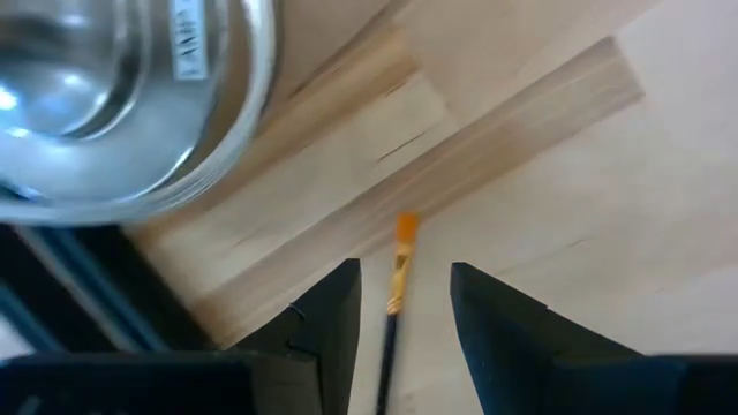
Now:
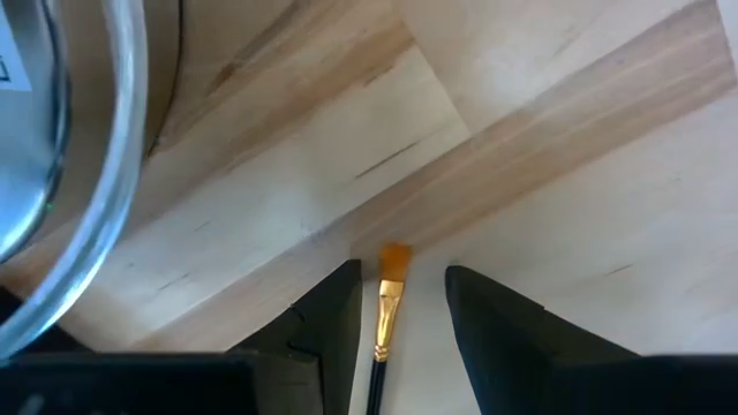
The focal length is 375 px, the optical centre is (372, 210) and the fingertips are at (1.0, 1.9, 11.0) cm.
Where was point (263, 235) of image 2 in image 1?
[312, 204]
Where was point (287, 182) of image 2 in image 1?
[331, 166]
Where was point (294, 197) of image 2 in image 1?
[335, 177]
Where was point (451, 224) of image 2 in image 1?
[447, 195]
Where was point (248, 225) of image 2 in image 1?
[302, 195]
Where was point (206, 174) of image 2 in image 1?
[278, 157]
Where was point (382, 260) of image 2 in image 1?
[397, 225]
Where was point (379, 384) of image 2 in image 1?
[394, 336]
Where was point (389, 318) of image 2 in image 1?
[402, 275]
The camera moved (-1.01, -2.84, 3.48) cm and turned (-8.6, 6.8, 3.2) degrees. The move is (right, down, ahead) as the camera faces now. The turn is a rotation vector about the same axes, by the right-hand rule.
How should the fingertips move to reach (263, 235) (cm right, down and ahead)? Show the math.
Same point in image 1: (312, 204)
Lens distortion: small
Without the rotation = (312, 204) rotated by (8.6, -6.8, -3.2) degrees = (262, 151)
Disparity in y = 151 - 235 = -84 px
Pixels from centre = 151 - 210 = -59 px
Depth = (focal length * move down - pixels from centre * move ahead) / disparity = (375 * (-2.84) - (-59) * 3.48) / (-84) = (-1065 - (-205.32)) / (-84) = -859.68 / (-84) = 10.2 cm
Right of the camera = (x - centre x) * depth / focal length = (263 - 372) * 10.2 / 375 = -3.0 cm
Down from the camera = (y - centre y) * depth / focal length = (235 - 210) * 10.2 / 375 = 0.7 cm
Offset = (right, down, depth) - fingertips = (-3.0, 0.7, 10.2) - (1.0, 1.9, 11.0) = (-4.0, -1.2, -0.8) cm
Between the fingers? maybe
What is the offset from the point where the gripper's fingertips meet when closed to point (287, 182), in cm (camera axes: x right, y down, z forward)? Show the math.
Same point in image 1: (331, 166)
Lens distortion: small
Without the rotation = (331, 166) rotated by (8.6, -6.8, -3.2) degrees = (279, 110)
Disparity in y = 110 - 182 = -72 px
Pixels from centre = 110 - 210 = -100 px
Depth = (focal length * move down - pixels from centre * move ahead) / disparity = (375 * (-2.84) - (-100) * 3.48) / (-72) = (-1065 - (-348)) / (-72) = -717 / (-72) = 10.0 cm
Right of the camera = (x - centre x) * depth / focal length = (287 - 372) * 10.0 / 375 = -2.3 cm
Down from the camera = (y - centre y) * depth / focal length = (182 - 210) * 10.0 / 375 = -0.7 cm
Offset = (right, down, depth) - fingertips = (-2.3, -0.7, 10.0) - (1.0, 1.9, 11.0) = (-3.3, -2.6, -1.0) cm
Between the fingers? no
